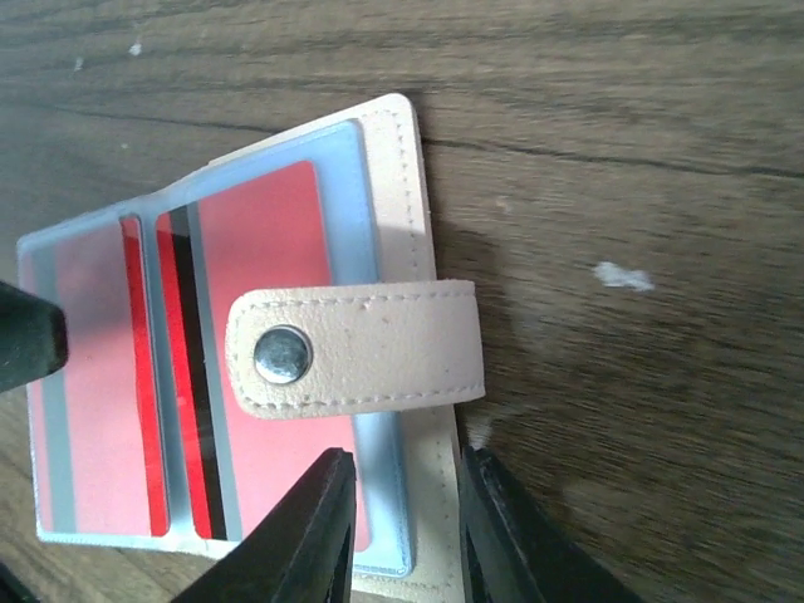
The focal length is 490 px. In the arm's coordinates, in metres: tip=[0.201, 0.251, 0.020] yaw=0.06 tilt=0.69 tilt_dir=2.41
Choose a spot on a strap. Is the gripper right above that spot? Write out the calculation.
Strap: pixel (363, 349)
Going straight down, the gripper lands at: (416, 473)
Offset right in the picture ≈ 0.000 m
Offset up in the picture ≈ 0.026 m
Picture right, in the arm's axes = (cos(yaw), sin(yaw)) = (cos(0.06), sin(0.06)) = (0.998, 0.060)
Picture up, in the arm's axes = (-sin(yaw), cos(yaw)) = (-0.060, 0.998)
Move = offset right * picture right + offset up * picture up = 0.000 * (0.998, 0.060) + 0.026 * (-0.060, 0.998) = (-0.002, 0.026) m
New position = tip + move = (0.201, 0.251) + (-0.002, 0.026) = (0.199, 0.277) m
Distance to move = sqrt((-0.002)^2 + 0.026^2) = 0.026 m
Lined up (within 0.02 m)? 0.026 >= 0.02, so no
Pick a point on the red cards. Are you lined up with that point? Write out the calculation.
Red cards: pixel (271, 253)
Going straight down, the gripper lands at: (416, 473)
Offset right in the picture ≈ -0.034 m
Offset up in the picture ≈ 0.045 m
Picture right, in the arm's axes = (cos(yaw), sin(yaw)) = (cos(0.06), sin(0.06)) = (0.998, 0.060)
Picture up, in the arm's axes = (-sin(yaw), cos(yaw)) = (-0.060, 0.998)
Move = offset right * picture right + offset up * picture up = -0.034 * (0.998, 0.060) + 0.045 * (-0.060, 0.998) = (-0.037, 0.043) m
New position = tip + move = (0.201, 0.251) + (-0.037, 0.043) = (0.164, 0.294) m
Distance to move = sqrt((-0.037)^2 + 0.043^2) = 0.057 m
Lined up (within 0.02 m)? 0.057 >= 0.02, so no
